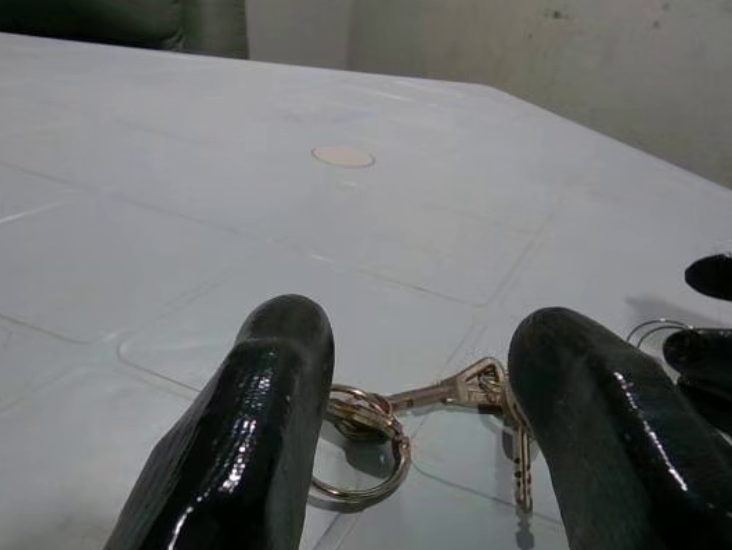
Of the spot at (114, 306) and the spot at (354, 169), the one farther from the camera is the spot at (354, 169).
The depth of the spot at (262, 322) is 9.4 centimetres.
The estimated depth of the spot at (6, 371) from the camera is 19.5 centimetres.
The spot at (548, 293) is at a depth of 30.2 centimetres.
